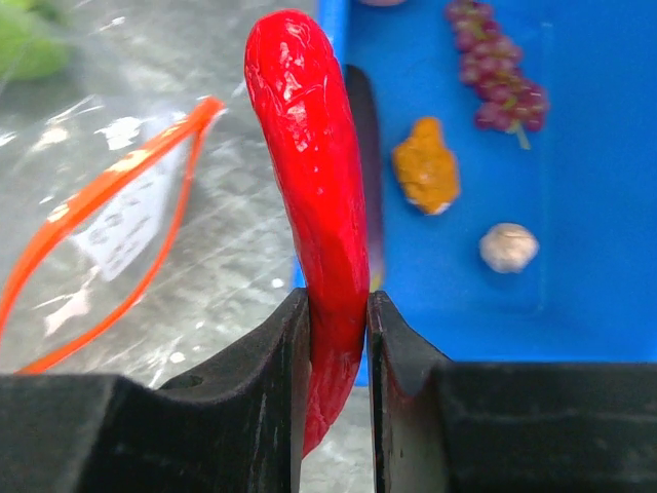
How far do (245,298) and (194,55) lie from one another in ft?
0.659

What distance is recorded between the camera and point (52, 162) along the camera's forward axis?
1.101 ft

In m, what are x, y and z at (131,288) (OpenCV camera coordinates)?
(-0.147, 0.031, 0.343)

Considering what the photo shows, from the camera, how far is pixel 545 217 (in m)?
0.433

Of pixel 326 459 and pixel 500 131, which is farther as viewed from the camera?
pixel 500 131

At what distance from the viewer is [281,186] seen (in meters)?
0.125

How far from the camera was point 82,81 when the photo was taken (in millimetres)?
344

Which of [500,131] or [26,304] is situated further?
[500,131]

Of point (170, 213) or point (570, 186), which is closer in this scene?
point (170, 213)

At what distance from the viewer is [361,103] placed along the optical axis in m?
0.357

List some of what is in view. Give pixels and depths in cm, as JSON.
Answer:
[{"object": "pale bulb", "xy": [508, 247], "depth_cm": 38.3}, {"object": "blue bin", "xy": [613, 205], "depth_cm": 37.3}, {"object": "red pepper", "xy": [310, 154], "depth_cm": 11.6}]

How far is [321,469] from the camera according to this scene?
0.371m

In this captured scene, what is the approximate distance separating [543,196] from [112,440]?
18.38 inches

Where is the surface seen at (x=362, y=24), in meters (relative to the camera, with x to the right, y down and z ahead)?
(0.032, -0.204, 0.404)

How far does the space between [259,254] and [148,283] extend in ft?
0.283

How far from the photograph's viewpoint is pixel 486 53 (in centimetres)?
39.9

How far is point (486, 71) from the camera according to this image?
398 mm

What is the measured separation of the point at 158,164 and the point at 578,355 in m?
0.367
